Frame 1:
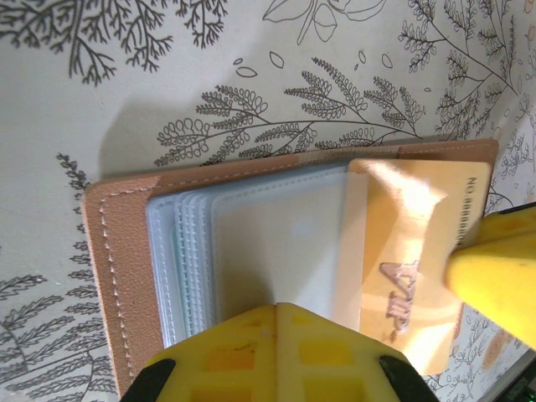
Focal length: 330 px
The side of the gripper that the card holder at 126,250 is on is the left.
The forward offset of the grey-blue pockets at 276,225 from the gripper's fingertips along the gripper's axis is 6 millimetres.
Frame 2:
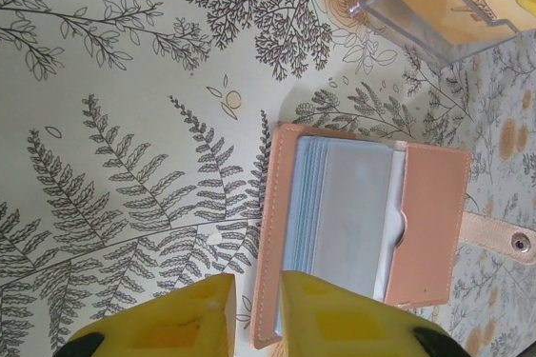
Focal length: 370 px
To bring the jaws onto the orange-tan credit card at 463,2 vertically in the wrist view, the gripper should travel 60 millimetres up.
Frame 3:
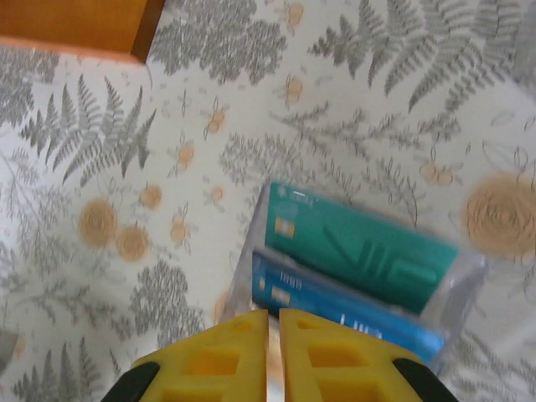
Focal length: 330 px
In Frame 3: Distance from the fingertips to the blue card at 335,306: 72 millimetres.
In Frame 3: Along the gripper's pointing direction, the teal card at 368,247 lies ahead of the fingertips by 56 millimetres.
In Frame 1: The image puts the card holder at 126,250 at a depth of 76 millimetres.
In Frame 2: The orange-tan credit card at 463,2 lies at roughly 190 millimetres from the camera.
